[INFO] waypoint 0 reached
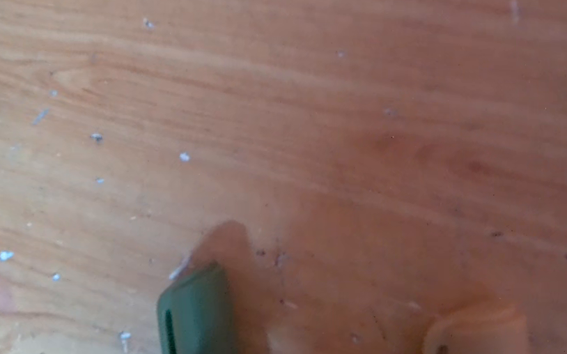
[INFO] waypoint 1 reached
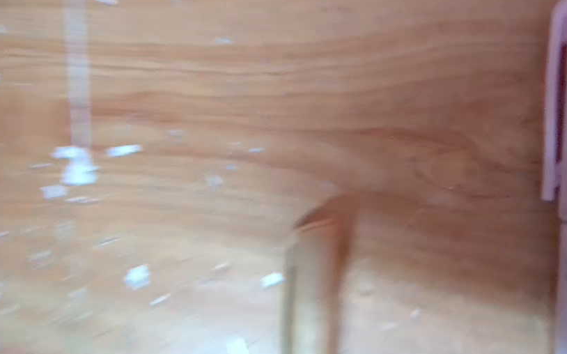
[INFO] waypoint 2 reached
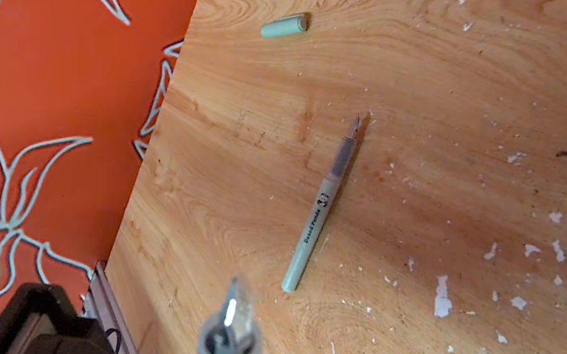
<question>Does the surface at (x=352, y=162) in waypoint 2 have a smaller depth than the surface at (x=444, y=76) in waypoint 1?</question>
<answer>nope</answer>
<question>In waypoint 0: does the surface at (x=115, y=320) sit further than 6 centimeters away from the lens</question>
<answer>yep</answer>
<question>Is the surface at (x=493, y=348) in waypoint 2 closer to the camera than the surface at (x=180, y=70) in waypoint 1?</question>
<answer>nope</answer>
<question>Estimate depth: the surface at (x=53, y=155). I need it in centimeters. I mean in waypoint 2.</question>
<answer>roughly 62.1 centimeters</answer>
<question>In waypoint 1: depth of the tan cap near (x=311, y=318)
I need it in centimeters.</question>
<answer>roughly 15.4 centimeters</answer>
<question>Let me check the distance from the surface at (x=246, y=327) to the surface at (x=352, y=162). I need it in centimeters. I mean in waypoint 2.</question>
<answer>roughly 26.0 centimeters</answer>
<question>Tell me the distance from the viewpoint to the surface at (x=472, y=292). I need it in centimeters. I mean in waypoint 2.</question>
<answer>roughly 24.3 centimeters</answer>
